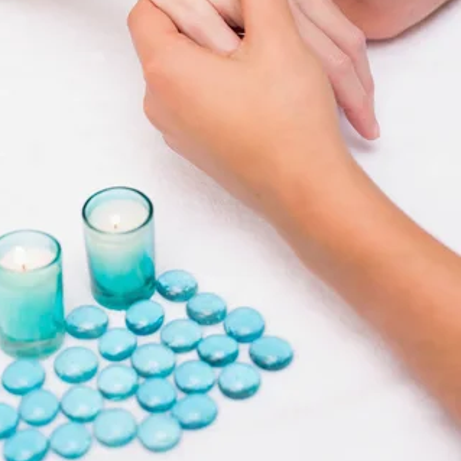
Operator: If I'm looking through this camera, how far away is the spot at pixel (129, 330), in cm? Answer in JSON.
Robot: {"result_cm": 89.3}
Operator: Can you tell how far the light blue candle in glass at (28, 292) is from the camera, in cm? Answer in JSON.
Robot: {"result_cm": 86.2}
Operator: Depth of the spot at pixel (208, 90) from the viewer, in cm? Answer in JSON.
Robot: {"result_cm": 92.4}
Operator: Range to the spot at pixel (187, 127), in cm? Answer in JSON.
Robot: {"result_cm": 93.0}
